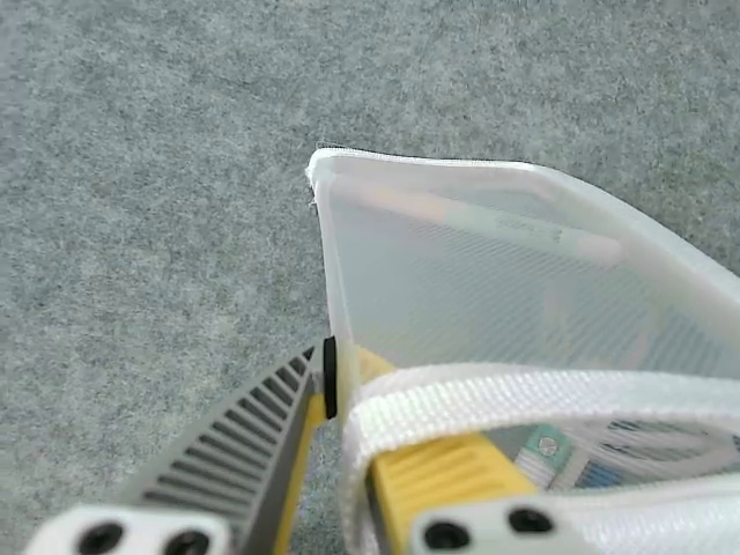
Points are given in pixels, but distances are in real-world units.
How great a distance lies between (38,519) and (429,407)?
25.1 cm

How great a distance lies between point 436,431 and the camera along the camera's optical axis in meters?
0.091

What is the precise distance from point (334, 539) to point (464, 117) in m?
0.233

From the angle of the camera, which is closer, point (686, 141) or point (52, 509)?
point (52, 509)

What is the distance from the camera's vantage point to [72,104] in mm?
265

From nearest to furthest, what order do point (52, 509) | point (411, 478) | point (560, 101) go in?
point (411, 478)
point (52, 509)
point (560, 101)

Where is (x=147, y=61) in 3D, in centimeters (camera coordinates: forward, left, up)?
(27.0, 10.9, 10.8)

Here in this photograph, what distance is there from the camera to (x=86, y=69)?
0.266 meters

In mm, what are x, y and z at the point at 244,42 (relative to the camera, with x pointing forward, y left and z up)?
(276, 60, 121)

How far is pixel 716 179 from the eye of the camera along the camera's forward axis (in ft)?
1.006

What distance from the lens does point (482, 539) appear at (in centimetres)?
6.7

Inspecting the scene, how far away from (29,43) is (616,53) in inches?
12.42

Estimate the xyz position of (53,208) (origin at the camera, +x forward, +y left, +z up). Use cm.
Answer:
(26.2, 15.2, 3.2)

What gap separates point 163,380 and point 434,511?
22.2 cm

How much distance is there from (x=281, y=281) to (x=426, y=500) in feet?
0.660

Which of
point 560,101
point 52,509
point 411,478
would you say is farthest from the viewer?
point 560,101

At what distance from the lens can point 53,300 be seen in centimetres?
26.0

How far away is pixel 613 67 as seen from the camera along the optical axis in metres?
0.301

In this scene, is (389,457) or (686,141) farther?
(686,141)

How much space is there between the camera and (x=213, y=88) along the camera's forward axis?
0.273m

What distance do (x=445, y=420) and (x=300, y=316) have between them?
187 mm

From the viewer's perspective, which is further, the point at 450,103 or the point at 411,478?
the point at 450,103

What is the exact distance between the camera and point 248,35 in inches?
10.89
